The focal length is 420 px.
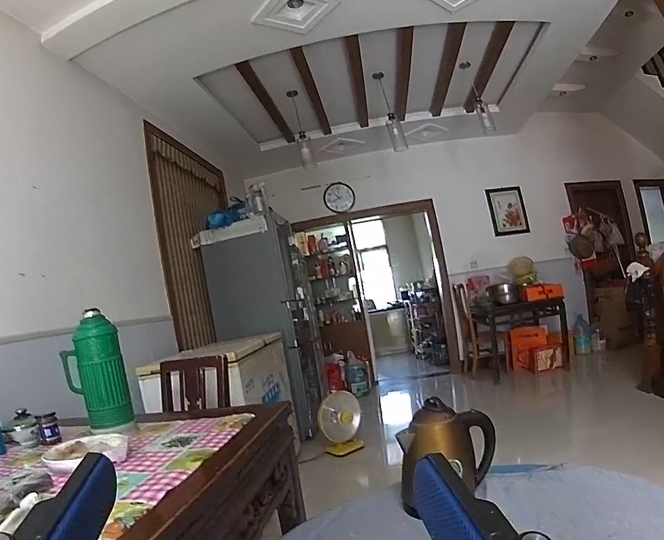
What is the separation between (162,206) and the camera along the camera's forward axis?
2784 millimetres

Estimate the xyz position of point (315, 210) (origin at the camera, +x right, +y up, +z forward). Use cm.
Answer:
(-18.8, 71.5, 501.6)

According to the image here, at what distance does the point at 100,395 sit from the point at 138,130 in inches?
91.89

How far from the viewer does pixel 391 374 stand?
470.8 cm

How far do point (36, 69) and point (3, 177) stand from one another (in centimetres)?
73.2

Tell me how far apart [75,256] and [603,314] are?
5214 millimetres

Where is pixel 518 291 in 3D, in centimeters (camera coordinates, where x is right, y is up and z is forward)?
(192.8, -15.1, 400.2)

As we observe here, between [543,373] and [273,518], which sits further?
[543,373]

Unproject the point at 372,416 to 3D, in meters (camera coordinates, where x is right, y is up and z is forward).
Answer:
(0.373, -1.239, 3.436)

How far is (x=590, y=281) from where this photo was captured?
14.782 ft

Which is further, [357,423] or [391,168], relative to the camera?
[391,168]

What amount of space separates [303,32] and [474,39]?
1395mm

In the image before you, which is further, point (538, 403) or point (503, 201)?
point (503, 201)

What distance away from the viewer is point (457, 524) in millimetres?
82

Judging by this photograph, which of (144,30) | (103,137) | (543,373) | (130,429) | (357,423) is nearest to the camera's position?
(130,429)

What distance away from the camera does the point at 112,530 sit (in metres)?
0.402

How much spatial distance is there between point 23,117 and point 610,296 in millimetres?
5558

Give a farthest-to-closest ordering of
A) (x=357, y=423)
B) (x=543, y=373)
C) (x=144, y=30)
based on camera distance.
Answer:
(x=543, y=373)
(x=357, y=423)
(x=144, y=30)

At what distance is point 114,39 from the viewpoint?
188.9 centimetres

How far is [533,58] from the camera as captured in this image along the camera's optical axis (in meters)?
2.989

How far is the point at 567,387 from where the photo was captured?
10.473ft

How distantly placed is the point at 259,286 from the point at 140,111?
5.368 ft

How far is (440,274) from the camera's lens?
4.846 meters
